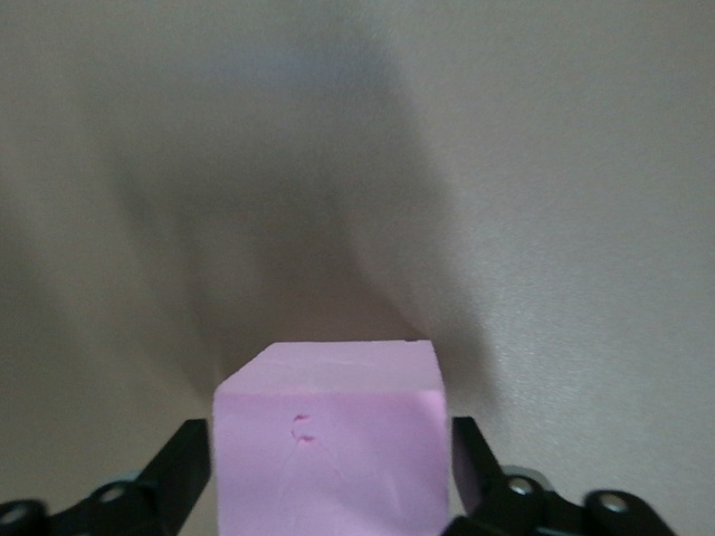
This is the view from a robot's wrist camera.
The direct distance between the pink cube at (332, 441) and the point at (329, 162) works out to 102mm.
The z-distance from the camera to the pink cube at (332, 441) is 112mm.
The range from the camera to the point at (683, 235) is 156mm.
